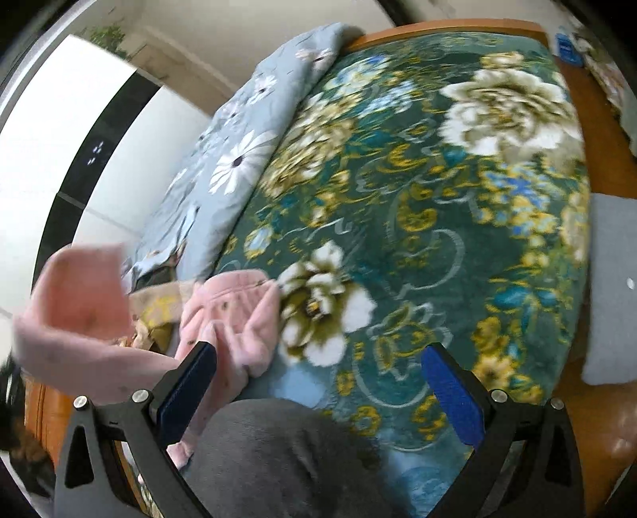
For my depth test, please say which of the point at <284, 99> and the point at <216, 133> is the farther object.
Answer:
The point at <216, 133>.
Range to the point at <518, 357> (metres)?
Answer:
Around 0.146 metres.
So how far away from us is the point at <498, 190> in this picture (metres)?
Answer:
Around 0.193 metres.
Camera distance of the point at <449, 219> (metres)?
Answer:
Around 0.222 metres.
How much distance separates the camera from the point at <305, 273> (metres)?
Answer:
Around 0.322 metres.
Camera distance of the point at <263, 339> (metres)?
Answer:
Around 0.299 metres.
The point at <305, 273> from the point at <284, 99>, distance (metres)?
Answer:
Around 0.481 metres.
